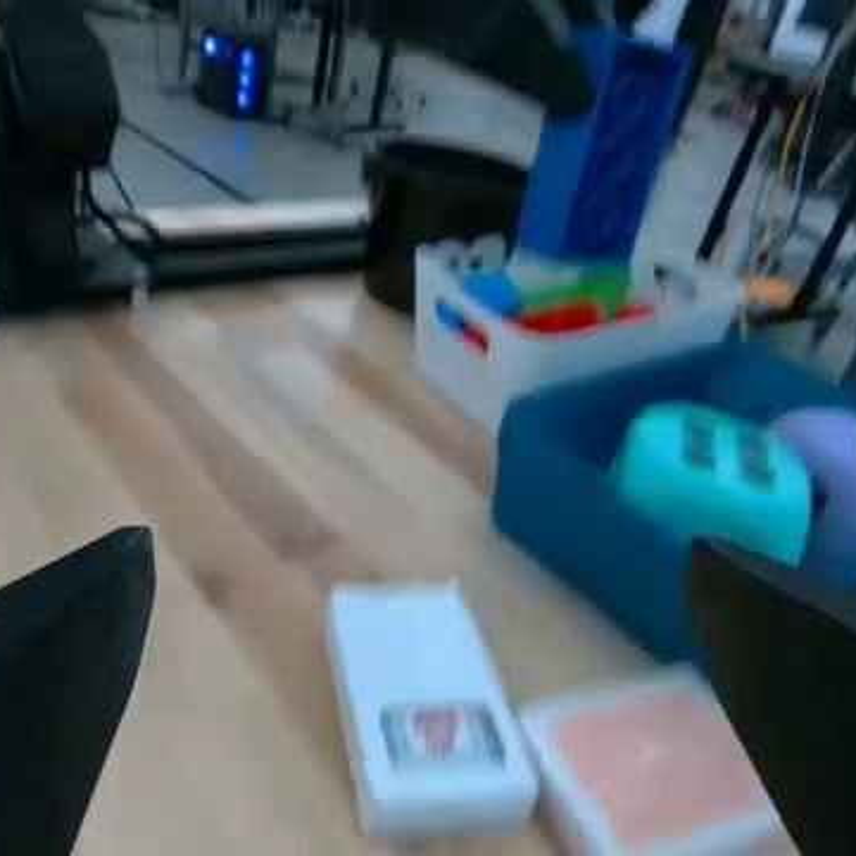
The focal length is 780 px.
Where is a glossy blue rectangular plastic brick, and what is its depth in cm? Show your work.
Position in the image: (605, 146)
Edge pixels: (543, 129), (659, 165)
Size in the image = √((659 − 543)² + (165 − 129)²) = 121 px
Real size ≈ 3.6 cm
Distance = focal length × real size / size in the image = 780 × 3.6 / 121 = 23.2 cm
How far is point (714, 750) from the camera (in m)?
0.291
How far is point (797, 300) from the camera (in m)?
3.250
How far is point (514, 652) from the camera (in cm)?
34.2
